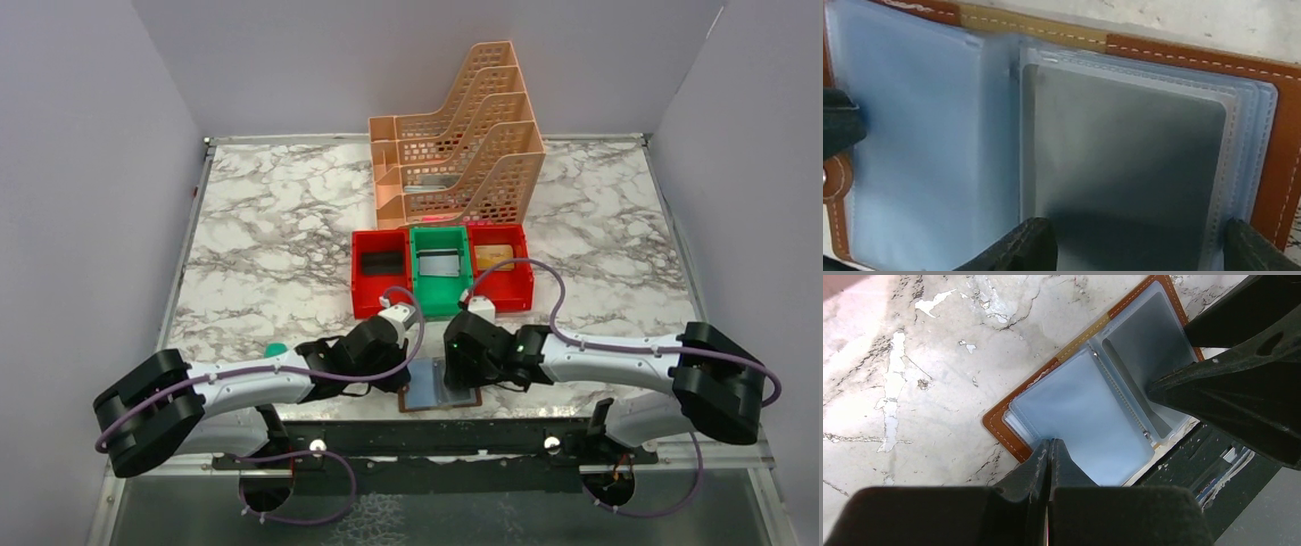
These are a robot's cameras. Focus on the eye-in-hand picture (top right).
What's the z-distance of pixel (908,226) from the camera?
About 7.4 in.
Between pixel (962,28) and pixel (1291,47), which is nearer the lens?
Pixel (1291,47).
I'd like the distance from the camera to pixel (1082,120).
About 5.9 in.
distance from camera to the dark grey credit card at (1130,168)?
About 5.9 in.
